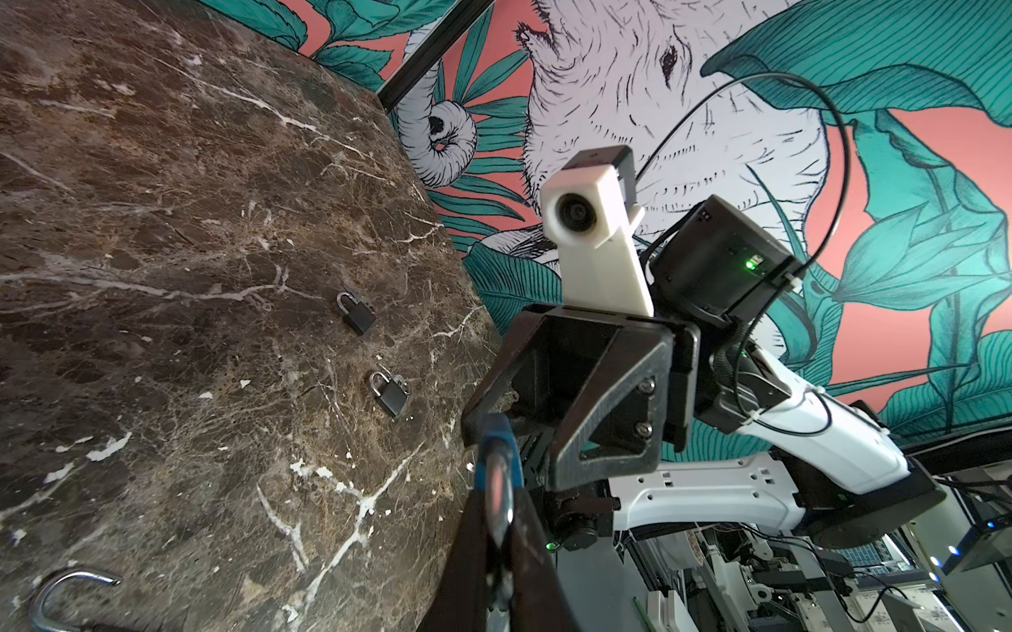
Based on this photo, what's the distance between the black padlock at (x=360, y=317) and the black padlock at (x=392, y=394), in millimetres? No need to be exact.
93
